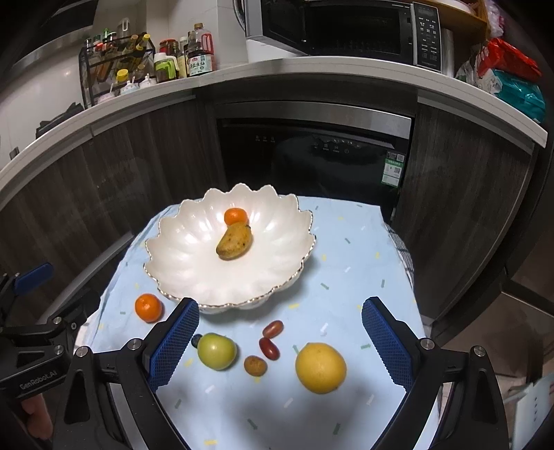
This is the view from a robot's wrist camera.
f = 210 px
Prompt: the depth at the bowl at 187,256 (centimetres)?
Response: 36.8

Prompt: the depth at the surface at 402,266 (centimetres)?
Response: 31.7

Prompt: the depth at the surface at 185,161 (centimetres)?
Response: 63.4

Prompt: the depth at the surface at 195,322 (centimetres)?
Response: 10.3

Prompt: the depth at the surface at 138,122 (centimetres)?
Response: 43.1

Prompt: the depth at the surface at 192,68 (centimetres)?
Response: 53.7

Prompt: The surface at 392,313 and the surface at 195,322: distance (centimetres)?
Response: 27.0

